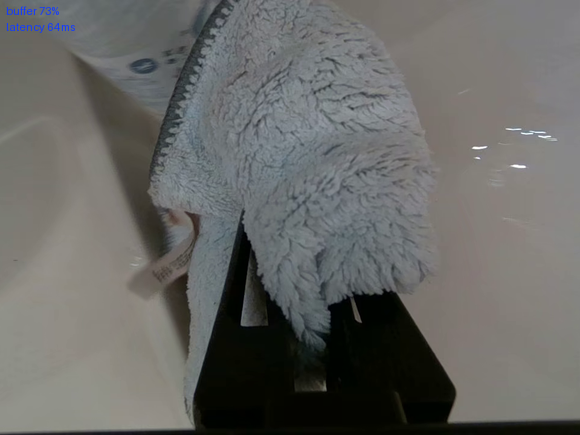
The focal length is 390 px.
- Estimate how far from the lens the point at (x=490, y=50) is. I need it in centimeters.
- 20.2 cm.
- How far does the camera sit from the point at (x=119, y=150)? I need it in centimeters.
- 17.9 cm.
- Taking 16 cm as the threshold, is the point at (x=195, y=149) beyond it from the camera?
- No.
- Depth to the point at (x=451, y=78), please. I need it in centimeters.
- 20.4 cm.
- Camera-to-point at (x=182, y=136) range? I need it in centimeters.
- 12.0 cm.
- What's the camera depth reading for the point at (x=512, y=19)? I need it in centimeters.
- 20.3 cm.
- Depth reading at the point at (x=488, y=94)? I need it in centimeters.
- 20.1 cm.
